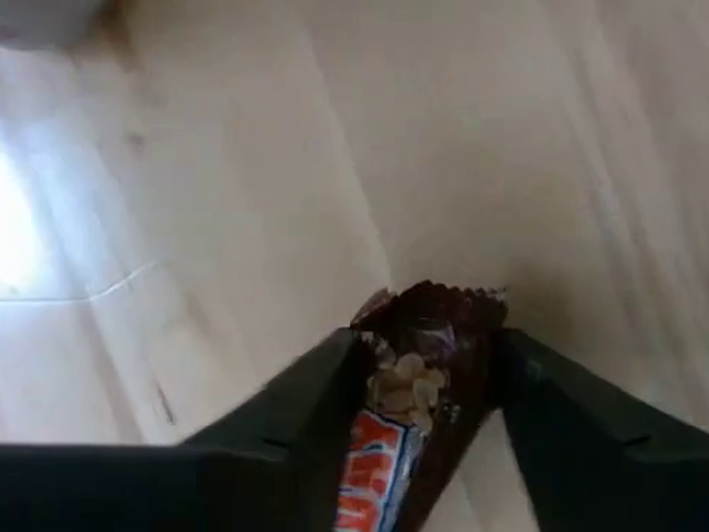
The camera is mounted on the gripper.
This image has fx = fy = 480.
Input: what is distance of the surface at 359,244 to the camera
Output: From where the picture was taken, the surface at 359,244 is about 11.6 centimetres away.
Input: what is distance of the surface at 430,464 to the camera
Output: From where the picture was taken, the surface at 430,464 is about 9.5 centimetres away.
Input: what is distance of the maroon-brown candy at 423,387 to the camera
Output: From where the picture was taken, the maroon-brown candy at 423,387 is about 9.4 centimetres away.
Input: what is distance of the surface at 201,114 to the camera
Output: From where the picture was taken, the surface at 201,114 is about 12.3 centimetres away.
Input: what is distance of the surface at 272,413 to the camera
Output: From where the picture was taken, the surface at 272,413 is about 6.7 centimetres away.
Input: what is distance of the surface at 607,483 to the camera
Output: From where the picture was taken, the surface at 607,483 is about 6.1 centimetres away.
